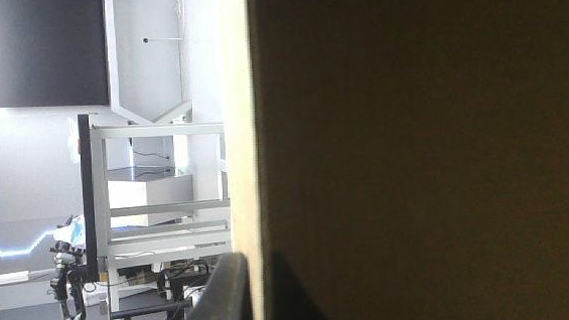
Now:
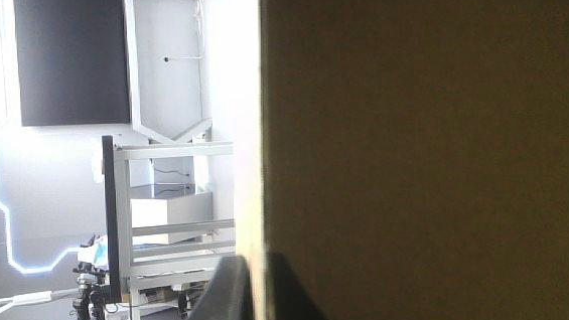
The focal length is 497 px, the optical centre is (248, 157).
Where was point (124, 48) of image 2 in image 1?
[102, 29]
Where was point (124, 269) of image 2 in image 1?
[101, 247]
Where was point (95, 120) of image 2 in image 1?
[72, 102]
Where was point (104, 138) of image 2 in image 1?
[80, 117]
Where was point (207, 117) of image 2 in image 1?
[188, 99]
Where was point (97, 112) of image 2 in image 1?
[75, 93]
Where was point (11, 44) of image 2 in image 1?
out of view
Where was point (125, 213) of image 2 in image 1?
[102, 192]
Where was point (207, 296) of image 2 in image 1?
on the gripper
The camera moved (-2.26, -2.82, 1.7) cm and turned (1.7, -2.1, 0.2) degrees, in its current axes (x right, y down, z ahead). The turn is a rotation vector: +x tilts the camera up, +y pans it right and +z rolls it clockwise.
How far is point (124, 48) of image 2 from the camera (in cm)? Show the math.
In image 1: (102, 29)
Lens distortion: small
With the camera's turn undone = (102, 29) rotated by (-1.7, 2.1, -0.2) degrees = (122, 46)
Shift in x = 122 - 124 = -2 px, too small to triangulate
Estimated depth ≈ 596.9 cm
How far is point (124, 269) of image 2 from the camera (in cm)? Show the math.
In image 1: (101, 247)
Lens distortion: small
With the camera's turn undone = (101, 247) rotated by (-1.7, 2.1, -0.2) degrees = (120, 262)
Shift in y = 262 - 269 = -7 px, too small to triangulate
Estimated depth ≈ 266.5 cm
